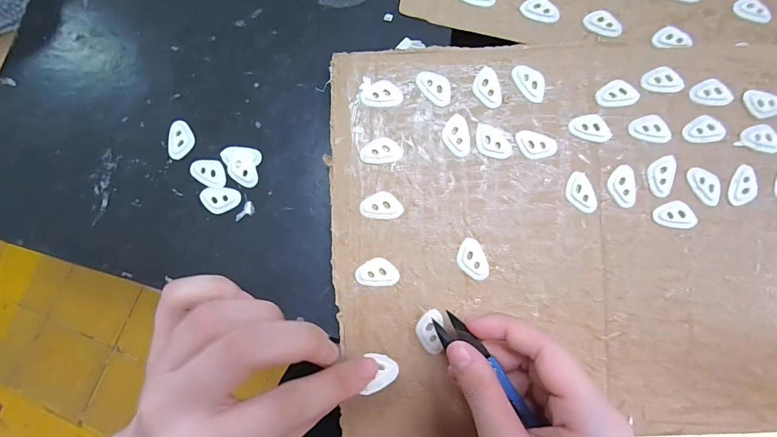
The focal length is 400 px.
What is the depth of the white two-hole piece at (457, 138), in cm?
24.8
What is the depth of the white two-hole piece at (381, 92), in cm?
25.1
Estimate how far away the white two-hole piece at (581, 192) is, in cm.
24.6
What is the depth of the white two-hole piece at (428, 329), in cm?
24.3
